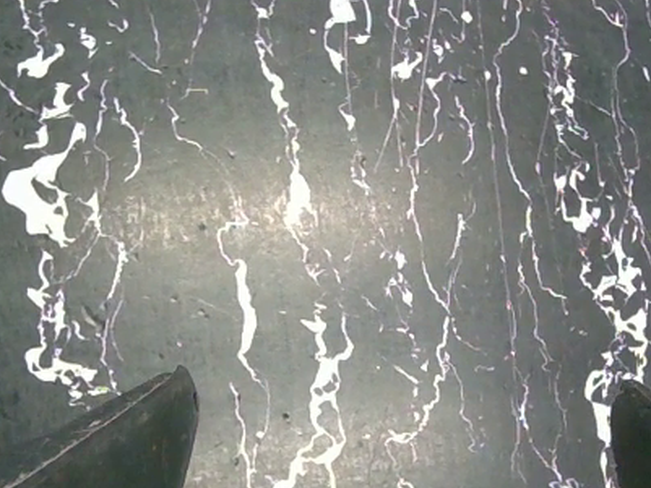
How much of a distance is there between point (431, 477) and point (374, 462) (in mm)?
38

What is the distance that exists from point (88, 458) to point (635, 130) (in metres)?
0.448

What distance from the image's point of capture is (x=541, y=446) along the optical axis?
42.5cm

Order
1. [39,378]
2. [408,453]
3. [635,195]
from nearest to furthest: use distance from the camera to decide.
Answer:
1. [39,378]
2. [408,453]
3. [635,195]

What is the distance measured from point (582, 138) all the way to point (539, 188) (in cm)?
4.8

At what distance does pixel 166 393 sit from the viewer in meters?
0.134

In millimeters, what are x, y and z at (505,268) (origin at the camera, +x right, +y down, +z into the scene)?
(111, 15, 423)

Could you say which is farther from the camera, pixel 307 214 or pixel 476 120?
pixel 476 120

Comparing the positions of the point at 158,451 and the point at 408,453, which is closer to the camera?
the point at 158,451

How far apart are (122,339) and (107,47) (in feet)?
0.464

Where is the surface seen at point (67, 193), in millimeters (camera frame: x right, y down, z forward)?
(-120, -23, 348)

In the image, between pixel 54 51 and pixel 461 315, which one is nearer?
pixel 54 51

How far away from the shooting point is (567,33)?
1.471 feet

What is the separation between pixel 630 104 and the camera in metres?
0.462

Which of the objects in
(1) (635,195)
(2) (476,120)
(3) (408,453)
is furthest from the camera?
(1) (635,195)

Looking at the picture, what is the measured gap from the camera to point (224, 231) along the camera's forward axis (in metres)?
0.371

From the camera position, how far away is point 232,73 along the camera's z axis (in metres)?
0.377

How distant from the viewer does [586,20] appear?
453mm

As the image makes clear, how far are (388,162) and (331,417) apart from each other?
5.76 inches

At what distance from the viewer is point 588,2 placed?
45.5 centimetres

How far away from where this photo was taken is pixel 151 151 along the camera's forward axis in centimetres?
36.2

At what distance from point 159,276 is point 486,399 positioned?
7.96 inches

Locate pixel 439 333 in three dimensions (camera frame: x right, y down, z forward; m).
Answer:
(0.067, 0.053, 0.407)
